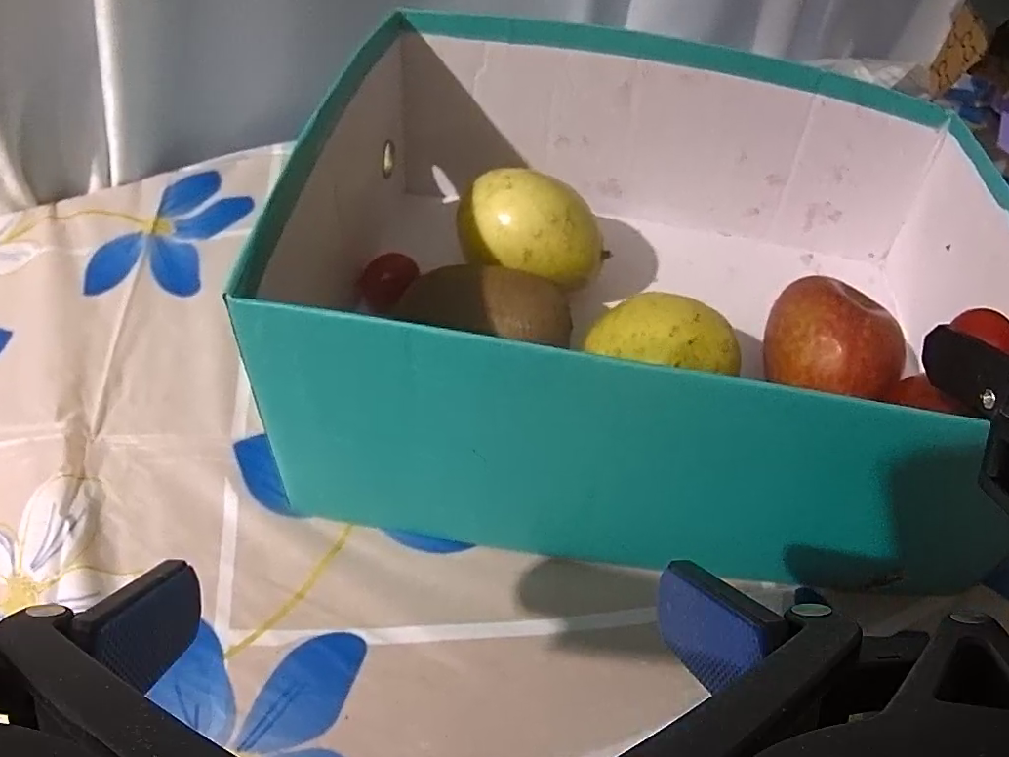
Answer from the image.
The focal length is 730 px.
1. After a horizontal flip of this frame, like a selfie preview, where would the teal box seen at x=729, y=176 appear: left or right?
left
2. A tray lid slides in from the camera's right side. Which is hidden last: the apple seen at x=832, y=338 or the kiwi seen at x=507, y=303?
the kiwi
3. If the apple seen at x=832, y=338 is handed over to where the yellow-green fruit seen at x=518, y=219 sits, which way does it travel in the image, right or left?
left
